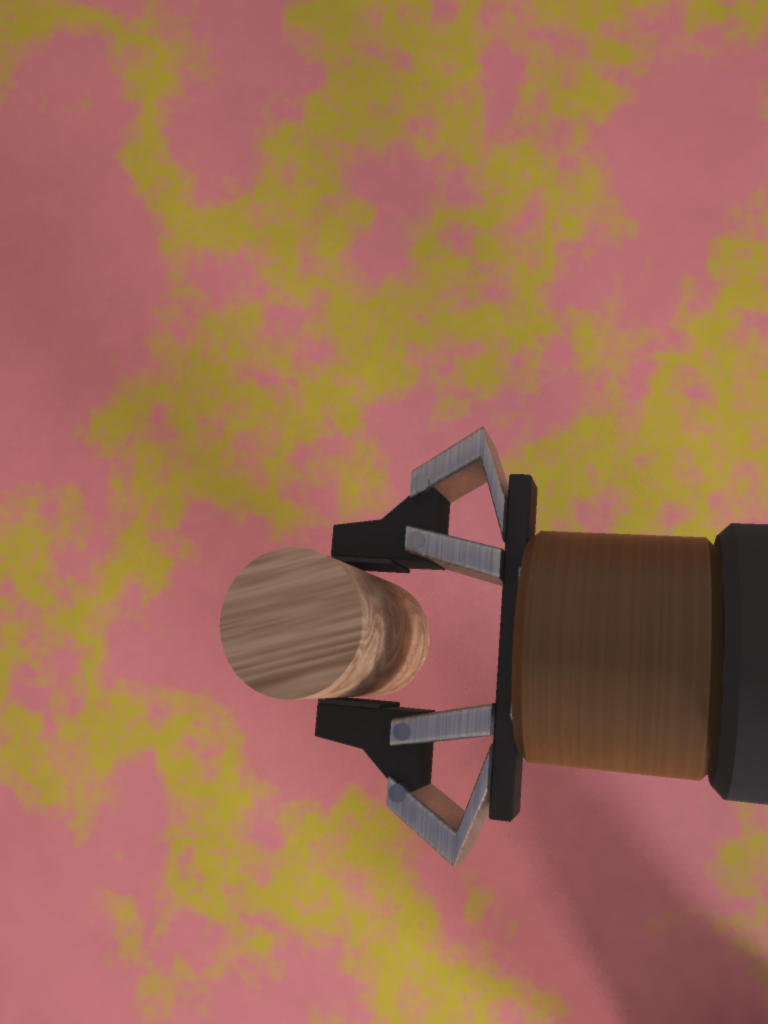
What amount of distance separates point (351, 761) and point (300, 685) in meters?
0.309

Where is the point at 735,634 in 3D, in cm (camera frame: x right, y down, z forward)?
(7.6, 2.7, 20.3)

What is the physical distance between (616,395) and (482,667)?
0.549 ft

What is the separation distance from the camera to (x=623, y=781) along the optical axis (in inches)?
20.08

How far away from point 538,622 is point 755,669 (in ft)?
0.156

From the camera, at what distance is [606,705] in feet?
0.698

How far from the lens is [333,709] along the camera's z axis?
244mm

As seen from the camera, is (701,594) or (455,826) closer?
(701,594)

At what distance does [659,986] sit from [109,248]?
0.507 m

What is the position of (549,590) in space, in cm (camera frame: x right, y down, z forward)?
(3.9, 1.8, 22.0)

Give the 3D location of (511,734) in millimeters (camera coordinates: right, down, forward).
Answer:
(32, 56, 235)

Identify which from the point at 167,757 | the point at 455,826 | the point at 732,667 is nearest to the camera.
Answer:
the point at 732,667

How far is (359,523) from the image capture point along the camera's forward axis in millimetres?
252

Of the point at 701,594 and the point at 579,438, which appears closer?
the point at 701,594

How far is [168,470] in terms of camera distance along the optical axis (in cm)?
52.3

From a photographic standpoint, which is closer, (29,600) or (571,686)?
(571,686)

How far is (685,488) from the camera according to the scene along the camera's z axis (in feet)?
1.691

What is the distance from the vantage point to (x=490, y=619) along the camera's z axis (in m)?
0.515

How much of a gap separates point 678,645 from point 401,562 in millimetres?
78

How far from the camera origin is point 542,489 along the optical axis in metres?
0.517

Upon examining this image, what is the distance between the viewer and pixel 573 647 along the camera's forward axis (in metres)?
0.214

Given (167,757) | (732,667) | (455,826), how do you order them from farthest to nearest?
(167,757) → (455,826) → (732,667)

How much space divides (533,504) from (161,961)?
0.395m
